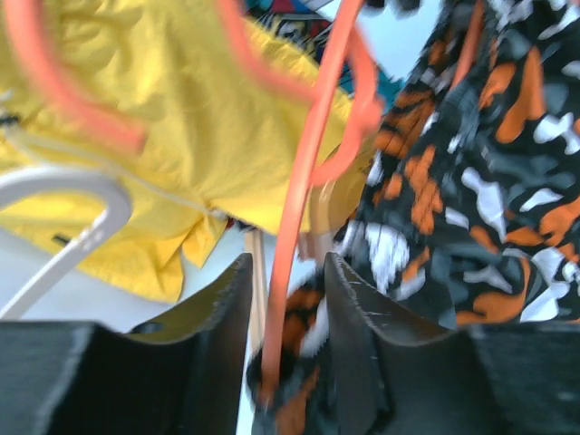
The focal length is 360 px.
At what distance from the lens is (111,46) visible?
0.298 metres

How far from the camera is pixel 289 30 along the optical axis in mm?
428

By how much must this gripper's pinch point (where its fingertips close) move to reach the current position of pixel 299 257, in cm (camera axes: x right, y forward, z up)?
(1.3, 27.4, -3.3)

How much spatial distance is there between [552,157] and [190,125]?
325mm

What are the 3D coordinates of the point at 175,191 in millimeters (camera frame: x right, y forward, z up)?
(-164, 500, 34)

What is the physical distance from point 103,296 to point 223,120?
0.440 metres

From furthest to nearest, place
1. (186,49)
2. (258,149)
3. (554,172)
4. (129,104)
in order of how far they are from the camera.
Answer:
1. (258,149)
2. (129,104)
3. (186,49)
4. (554,172)

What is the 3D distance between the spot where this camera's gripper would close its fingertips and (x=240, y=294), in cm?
4.2

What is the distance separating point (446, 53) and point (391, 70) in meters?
0.367

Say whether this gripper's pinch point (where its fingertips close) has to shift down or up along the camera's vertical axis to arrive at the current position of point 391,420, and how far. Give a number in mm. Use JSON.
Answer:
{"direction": "down", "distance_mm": 19}

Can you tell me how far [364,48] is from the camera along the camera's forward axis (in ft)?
0.427

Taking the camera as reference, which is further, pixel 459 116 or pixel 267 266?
pixel 267 266

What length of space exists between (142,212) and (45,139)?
0.530 ft

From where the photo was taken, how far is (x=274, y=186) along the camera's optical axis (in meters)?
0.500

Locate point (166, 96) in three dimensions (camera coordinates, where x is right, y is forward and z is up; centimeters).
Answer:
(-11.9, 33.7, 11.4)

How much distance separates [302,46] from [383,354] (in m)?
0.469

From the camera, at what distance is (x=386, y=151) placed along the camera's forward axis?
0.620 ft

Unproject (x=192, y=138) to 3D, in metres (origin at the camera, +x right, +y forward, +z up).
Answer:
(-0.113, 0.405, 0.089)

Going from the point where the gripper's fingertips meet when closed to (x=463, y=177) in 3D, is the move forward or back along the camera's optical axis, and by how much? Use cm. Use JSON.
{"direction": "forward", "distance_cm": 3.4}

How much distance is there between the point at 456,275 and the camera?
17.7 cm

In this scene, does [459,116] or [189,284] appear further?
[189,284]

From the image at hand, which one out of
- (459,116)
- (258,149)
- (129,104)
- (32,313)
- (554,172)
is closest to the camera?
(459,116)

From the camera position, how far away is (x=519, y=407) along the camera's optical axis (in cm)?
2.9

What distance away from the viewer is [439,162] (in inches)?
6.74

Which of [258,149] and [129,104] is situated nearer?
[129,104]

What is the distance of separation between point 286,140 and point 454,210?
293 millimetres

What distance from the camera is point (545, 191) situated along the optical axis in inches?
8.53
